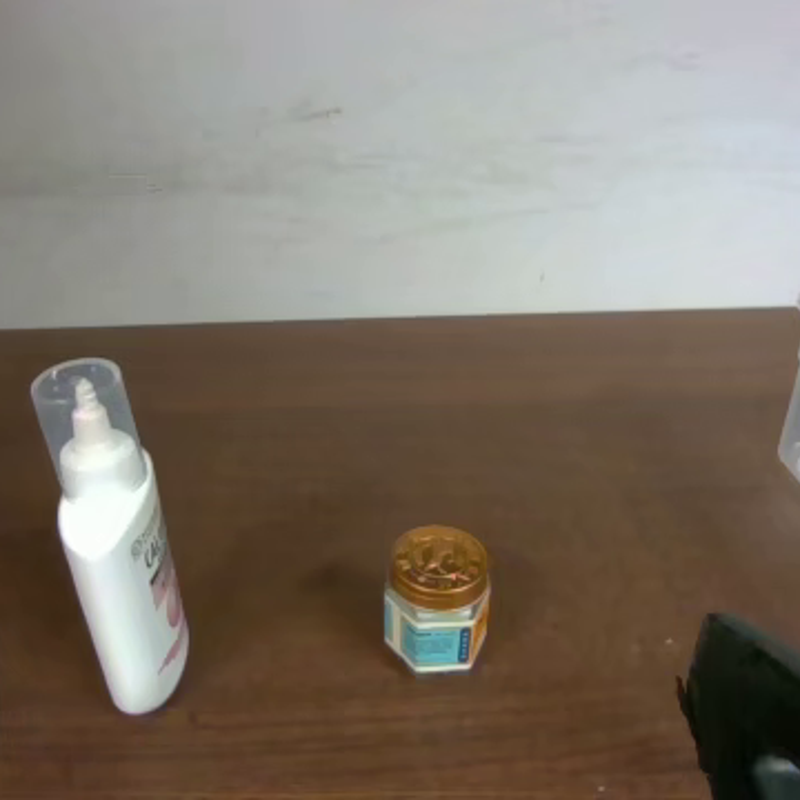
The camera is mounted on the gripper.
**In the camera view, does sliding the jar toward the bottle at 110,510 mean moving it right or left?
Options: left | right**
left

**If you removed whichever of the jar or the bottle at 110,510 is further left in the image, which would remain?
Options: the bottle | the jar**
the jar

